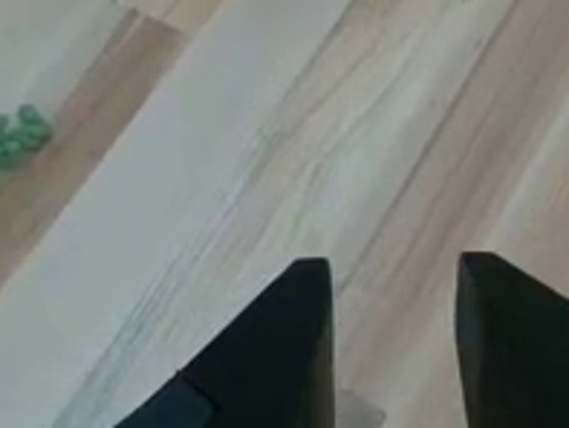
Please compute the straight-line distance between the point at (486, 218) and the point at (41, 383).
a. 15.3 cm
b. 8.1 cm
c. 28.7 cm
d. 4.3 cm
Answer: a.
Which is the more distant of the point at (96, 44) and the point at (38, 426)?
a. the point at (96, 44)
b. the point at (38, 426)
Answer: a.
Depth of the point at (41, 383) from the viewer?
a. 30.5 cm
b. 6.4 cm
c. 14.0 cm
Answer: a.
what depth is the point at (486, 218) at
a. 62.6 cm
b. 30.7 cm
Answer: b.
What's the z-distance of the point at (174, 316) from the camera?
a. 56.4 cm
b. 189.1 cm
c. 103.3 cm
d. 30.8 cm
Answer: d.
